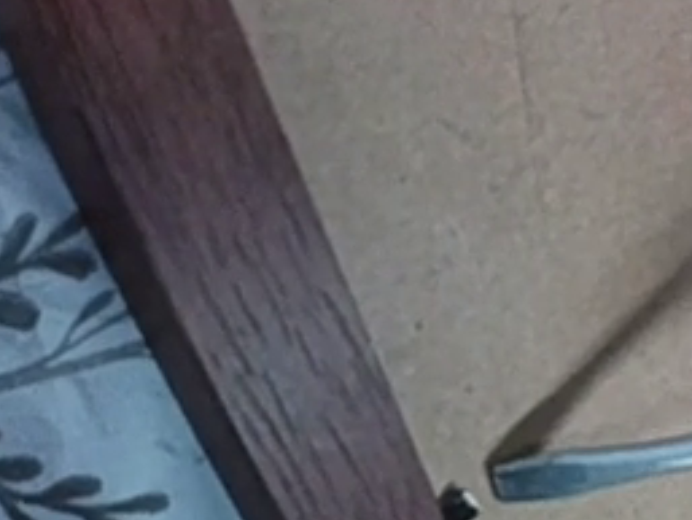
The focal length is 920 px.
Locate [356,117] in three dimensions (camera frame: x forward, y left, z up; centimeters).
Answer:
(8.6, -0.1, 1.3)

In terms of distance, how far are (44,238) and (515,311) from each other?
5.0 cm

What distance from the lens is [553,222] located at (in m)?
0.100

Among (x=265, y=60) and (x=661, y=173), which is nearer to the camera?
(x=265, y=60)

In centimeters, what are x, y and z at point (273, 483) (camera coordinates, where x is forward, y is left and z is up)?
(7.9, 0.6, -2.0)

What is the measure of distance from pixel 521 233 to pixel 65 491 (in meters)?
0.054

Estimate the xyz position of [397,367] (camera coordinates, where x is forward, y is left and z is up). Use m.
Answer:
(0.093, -0.005, -0.011)

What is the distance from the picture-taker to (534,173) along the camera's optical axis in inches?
3.85

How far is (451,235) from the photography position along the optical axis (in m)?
0.093

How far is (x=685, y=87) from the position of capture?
109 mm

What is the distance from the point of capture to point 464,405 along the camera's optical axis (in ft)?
0.321

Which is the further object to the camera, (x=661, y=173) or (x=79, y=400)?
(x=661, y=173)

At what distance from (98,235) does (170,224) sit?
0.038ft

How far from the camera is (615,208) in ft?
0.346

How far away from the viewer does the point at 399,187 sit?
0.292ft

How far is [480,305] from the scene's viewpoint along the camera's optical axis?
0.097m

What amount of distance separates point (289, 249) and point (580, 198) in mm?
41

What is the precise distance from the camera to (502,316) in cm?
9.9

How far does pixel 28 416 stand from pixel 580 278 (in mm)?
62

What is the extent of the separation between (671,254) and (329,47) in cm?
5.5
